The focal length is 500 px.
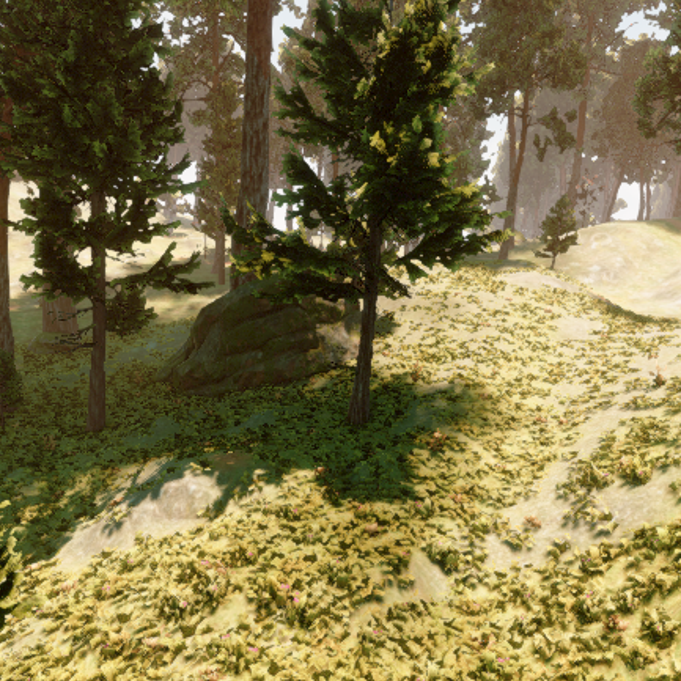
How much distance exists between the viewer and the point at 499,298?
28305 millimetres

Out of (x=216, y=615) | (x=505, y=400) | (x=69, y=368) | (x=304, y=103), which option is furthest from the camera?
(x=69, y=368)

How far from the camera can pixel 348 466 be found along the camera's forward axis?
1518cm

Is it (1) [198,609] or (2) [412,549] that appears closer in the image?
(1) [198,609]

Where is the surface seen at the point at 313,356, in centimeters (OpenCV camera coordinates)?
(-120, 83, 2428)

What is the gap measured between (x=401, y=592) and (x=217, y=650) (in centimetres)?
394

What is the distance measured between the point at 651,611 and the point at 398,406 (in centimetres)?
1130

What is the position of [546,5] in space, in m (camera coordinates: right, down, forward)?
(14.24, -22.82, 34.97)

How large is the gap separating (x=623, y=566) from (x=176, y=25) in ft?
176

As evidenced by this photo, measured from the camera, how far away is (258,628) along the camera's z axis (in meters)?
9.61

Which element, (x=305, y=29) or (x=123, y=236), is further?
(x=305, y=29)

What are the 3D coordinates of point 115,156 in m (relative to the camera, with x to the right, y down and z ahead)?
(-8.32, -6.80, 19.86)

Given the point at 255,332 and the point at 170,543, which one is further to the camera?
the point at 255,332

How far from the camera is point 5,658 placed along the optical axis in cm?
1024

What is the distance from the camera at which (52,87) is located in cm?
1872

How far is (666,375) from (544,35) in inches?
1160

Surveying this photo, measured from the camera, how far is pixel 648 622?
8.24 metres

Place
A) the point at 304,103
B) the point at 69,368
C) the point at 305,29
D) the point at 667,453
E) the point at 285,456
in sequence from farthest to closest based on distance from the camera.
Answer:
the point at 305,29, the point at 69,368, the point at 304,103, the point at 285,456, the point at 667,453

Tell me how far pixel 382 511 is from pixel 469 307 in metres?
17.1

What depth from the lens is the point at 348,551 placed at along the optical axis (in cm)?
1153

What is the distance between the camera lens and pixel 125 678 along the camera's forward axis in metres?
8.77

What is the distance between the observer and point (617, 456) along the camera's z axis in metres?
12.9

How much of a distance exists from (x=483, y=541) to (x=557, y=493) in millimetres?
2507
